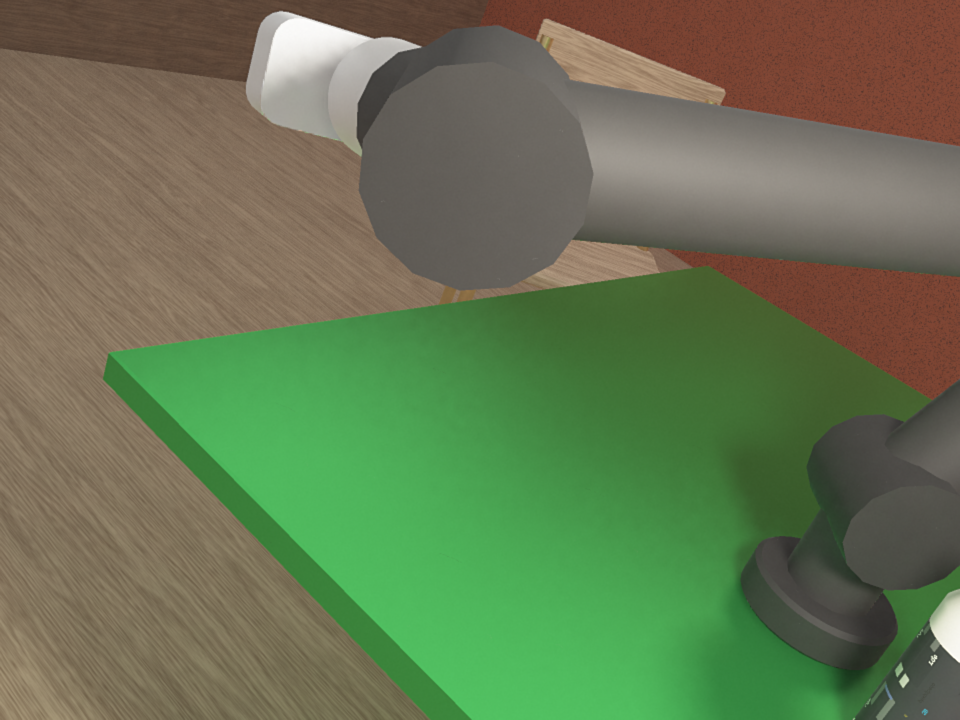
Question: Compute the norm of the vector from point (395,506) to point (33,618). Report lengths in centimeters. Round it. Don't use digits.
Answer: eighty-four centimetres

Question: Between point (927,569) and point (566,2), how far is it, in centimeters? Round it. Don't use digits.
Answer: three hundred ninety-three centimetres

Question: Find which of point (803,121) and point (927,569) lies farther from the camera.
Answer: point (927,569)

